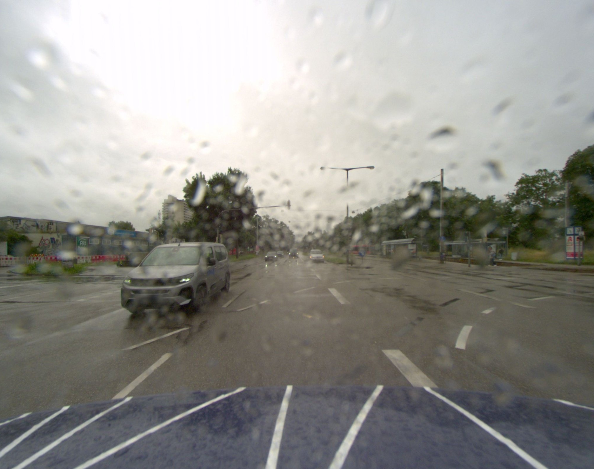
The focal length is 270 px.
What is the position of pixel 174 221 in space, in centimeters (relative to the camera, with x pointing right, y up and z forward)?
(-1681, 175, 3619)

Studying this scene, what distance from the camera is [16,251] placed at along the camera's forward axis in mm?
31327

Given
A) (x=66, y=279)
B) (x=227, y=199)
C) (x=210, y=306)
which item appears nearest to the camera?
(x=210, y=306)

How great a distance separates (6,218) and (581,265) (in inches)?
2774

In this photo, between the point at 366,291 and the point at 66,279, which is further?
the point at 66,279

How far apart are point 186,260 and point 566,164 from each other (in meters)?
64.3

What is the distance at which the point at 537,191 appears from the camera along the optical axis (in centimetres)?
6550

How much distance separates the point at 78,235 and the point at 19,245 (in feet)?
24.2

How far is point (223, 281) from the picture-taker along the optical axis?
29.0ft

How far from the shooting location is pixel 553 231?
62.0m

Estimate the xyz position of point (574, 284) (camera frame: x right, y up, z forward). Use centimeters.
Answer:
(1282, -235, 1263)

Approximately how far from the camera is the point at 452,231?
3108 inches

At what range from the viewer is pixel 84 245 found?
131 feet

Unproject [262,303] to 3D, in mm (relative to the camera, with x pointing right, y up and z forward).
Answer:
(-1090, -2144, 8148)

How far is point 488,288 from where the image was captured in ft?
37.3

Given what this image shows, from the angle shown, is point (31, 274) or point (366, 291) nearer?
point (366, 291)

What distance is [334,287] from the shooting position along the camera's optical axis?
1131cm

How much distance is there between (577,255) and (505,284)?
75.9ft

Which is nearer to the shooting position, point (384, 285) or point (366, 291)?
point (366, 291)

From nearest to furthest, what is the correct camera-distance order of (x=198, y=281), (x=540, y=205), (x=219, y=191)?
1. (x=198, y=281)
2. (x=219, y=191)
3. (x=540, y=205)

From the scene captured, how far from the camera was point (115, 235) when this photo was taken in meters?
48.5

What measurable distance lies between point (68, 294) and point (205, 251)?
25.0ft

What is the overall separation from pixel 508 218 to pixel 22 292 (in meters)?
82.1
